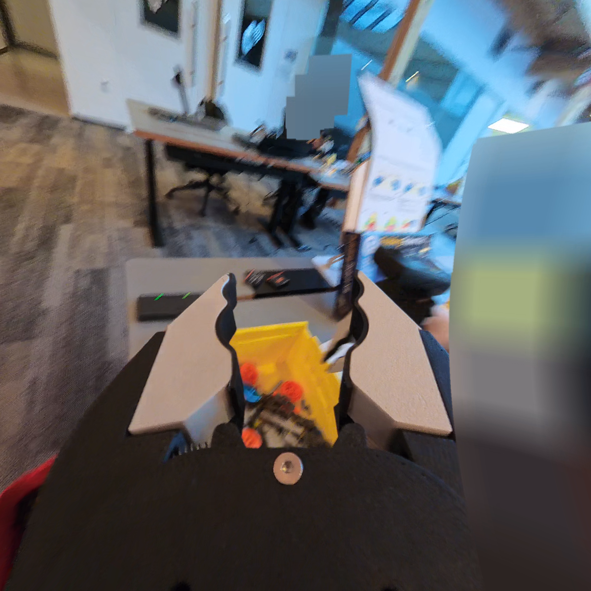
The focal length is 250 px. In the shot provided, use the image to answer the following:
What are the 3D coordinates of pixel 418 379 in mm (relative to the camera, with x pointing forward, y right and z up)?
(72, 36, -24)

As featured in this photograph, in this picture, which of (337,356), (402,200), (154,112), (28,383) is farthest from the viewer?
(154,112)

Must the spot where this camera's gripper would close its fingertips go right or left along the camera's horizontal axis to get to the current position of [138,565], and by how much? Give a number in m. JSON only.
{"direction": "left", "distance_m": 0.024}

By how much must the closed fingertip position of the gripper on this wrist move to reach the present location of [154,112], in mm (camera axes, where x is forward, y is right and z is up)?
(1379, -869, 1116)

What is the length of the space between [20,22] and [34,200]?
6180mm

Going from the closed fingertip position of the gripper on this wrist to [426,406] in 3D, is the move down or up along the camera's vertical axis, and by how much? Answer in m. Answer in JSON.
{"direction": "down", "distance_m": 0.044}

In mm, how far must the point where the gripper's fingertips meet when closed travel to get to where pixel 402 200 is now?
670

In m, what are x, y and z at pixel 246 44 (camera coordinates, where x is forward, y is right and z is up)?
(3.409, -0.675, 3.447)

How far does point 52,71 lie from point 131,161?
4.104 meters

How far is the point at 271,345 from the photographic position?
443 mm

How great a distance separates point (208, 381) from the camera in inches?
2.85

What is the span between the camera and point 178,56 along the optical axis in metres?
3.227

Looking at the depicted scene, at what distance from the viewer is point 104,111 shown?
10.717 feet

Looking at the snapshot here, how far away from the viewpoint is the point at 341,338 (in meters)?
0.327

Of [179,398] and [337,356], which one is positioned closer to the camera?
[179,398]

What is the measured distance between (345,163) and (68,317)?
2580 millimetres

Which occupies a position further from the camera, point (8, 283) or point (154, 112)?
point (154, 112)

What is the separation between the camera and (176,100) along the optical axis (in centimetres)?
350.4

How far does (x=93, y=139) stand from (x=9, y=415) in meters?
3.284

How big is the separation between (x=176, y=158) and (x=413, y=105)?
1.263 m

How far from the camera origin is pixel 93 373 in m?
1.029

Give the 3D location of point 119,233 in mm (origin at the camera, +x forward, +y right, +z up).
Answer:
(1748, -1242, 437)

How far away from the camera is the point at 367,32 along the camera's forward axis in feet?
11.587

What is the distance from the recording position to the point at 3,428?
0.826 meters

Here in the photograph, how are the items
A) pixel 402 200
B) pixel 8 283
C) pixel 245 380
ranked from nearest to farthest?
pixel 245 380
pixel 402 200
pixel 8 283

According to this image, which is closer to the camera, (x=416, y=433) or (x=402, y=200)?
(x=416, y=433)

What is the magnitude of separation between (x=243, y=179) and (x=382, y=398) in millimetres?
3781
